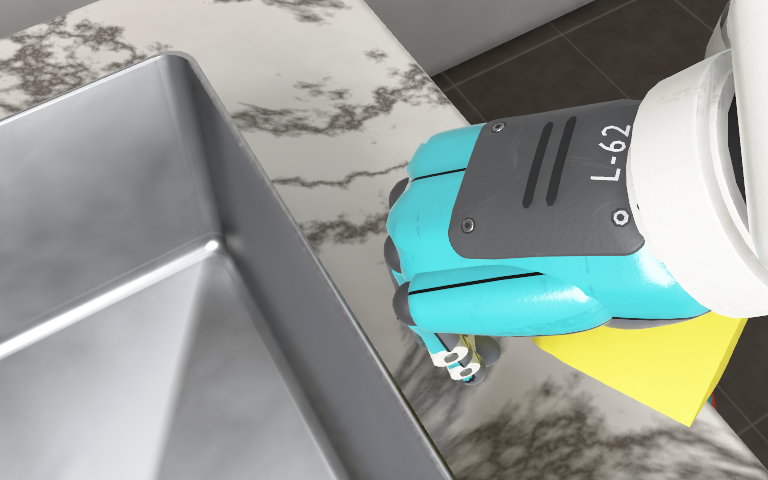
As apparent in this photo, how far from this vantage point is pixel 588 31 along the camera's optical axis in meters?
1.665

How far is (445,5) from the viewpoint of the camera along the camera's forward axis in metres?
1.457

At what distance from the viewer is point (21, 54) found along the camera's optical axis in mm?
517

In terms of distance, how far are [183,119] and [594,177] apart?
27.0 centimetres

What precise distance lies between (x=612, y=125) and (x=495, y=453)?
0.258 meters

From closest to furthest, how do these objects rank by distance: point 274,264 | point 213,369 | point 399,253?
point 399,253 < point 274,264 < point 213,369

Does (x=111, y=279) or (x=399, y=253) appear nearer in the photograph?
(x=399, y=253)

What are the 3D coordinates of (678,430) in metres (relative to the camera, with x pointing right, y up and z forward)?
(0.148, -0.096, 0.355)

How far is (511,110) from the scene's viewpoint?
155.0 centimetres

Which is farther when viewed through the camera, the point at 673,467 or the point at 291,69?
the point at 291,69

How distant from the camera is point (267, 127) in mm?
470

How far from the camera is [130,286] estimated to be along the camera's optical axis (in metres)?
0.405

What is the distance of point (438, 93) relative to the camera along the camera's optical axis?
1.574ft

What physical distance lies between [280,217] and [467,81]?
4.545ft

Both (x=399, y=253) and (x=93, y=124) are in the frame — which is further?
(x=93, y=124)

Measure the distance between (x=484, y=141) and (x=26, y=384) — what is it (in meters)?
0.328

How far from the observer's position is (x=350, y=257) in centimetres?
41.5

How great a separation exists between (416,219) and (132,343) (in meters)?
0.285

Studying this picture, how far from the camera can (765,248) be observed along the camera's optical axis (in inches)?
3.53

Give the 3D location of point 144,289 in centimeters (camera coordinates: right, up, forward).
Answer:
(-13.7, -2.8, 40.6)

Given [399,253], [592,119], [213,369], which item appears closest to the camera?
[592,119]

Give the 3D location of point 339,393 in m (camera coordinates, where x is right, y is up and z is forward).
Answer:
(-0.019, -0.066, 0.303)

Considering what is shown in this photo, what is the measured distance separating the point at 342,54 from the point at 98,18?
0.192 m
